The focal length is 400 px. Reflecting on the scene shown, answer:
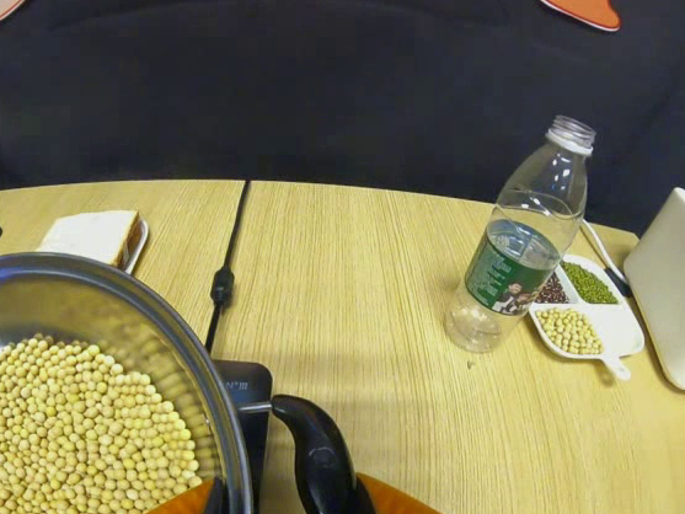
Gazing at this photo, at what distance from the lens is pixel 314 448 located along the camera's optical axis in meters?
0.128

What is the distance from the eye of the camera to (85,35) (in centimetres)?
36.8

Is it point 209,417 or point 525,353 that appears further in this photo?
point 525,353

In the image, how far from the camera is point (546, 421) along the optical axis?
28.2 centimetres

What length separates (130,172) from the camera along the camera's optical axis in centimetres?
55.4

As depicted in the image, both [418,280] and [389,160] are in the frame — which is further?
[389,160]

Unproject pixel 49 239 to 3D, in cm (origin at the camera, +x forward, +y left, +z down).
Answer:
(31.9, 29.0, -3.2)

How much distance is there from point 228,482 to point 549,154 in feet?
0.896

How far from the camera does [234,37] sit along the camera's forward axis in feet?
1.410

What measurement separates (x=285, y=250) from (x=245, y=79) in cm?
28.6

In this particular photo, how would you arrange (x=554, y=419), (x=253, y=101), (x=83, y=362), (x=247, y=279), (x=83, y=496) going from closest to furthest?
(x=83, y=496), (x=83, y=362), (x=554, y=419), (x=247, y=279), (x=253, y=101)

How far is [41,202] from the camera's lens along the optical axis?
1.414 feet

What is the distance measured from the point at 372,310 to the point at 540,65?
488mm

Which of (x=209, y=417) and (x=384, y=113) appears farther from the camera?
(x=384, y=113)

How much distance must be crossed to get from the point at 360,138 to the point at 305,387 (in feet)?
1.373

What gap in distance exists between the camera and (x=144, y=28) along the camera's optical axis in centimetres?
39.0

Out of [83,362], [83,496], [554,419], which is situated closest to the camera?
[83,496]

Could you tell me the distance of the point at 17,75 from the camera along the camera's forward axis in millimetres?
369

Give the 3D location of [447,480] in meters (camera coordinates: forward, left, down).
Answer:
(0.237, -0.084, 0.178)

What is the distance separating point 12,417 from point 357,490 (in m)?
0.198

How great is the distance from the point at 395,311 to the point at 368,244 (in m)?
0.109

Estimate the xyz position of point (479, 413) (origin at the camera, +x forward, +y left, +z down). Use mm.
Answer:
(286, -117, 139)

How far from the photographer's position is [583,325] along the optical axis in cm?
35.2
